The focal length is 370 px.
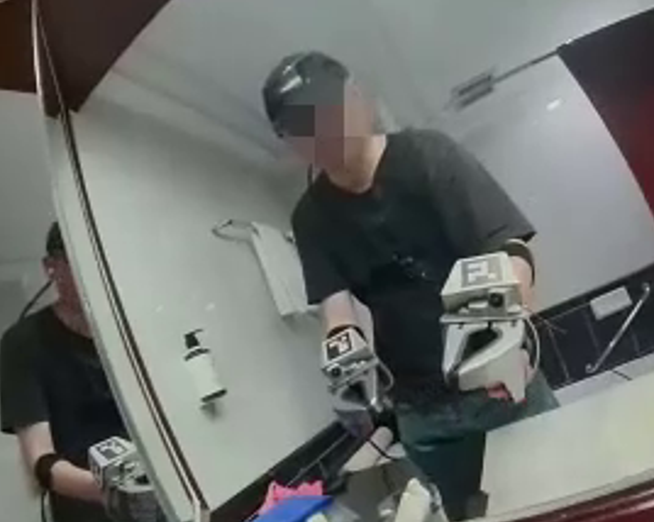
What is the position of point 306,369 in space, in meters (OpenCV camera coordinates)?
(-0.074, 0.374, 1.236)

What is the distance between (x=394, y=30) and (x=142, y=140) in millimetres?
1052

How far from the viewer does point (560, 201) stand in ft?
6.65

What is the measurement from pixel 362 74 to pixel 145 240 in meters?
1.22

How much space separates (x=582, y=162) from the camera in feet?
6.30

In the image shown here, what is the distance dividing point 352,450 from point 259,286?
69.2 cm

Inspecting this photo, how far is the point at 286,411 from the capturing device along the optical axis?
1.02m

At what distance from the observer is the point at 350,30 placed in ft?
4.56

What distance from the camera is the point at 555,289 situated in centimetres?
202.7

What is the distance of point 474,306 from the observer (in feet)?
1.36

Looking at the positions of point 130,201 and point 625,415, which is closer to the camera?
point 625,415

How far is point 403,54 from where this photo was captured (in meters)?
1.61

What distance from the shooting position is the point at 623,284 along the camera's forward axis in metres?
1.88

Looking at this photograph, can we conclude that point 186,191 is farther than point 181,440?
Yes

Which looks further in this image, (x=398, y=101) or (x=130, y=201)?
(x=398, y=101)

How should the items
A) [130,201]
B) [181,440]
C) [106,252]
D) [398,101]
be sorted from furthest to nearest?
[398,101] → [130,201] → [106,252] → [181,440]

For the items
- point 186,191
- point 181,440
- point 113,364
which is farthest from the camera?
point 186,191

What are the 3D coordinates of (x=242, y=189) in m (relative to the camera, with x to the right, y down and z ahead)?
(-0.341, -0.301, 1.533)

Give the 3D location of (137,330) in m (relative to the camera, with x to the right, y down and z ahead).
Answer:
(-0.414, 0.136, 0.746)

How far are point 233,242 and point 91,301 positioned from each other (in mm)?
897

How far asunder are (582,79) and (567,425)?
1486 mm

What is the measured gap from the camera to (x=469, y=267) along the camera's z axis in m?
0.47

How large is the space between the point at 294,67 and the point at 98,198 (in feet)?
1.85
